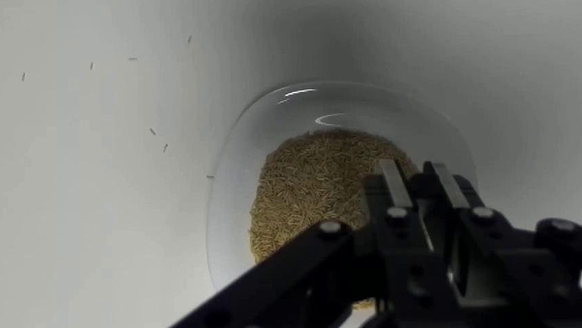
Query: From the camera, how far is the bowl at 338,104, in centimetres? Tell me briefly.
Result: The depth of the bowl at 338,104 is 41.6 centimetres.
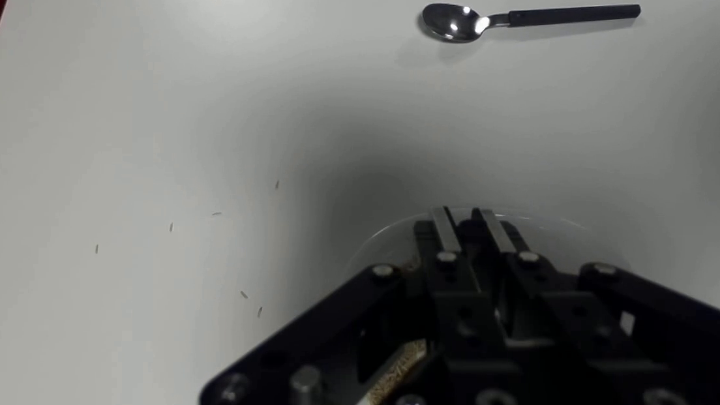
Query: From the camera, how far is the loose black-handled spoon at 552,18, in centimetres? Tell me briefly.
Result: The depth of the loose black-handled spoon at 552,18 is 38.9 centimetres.
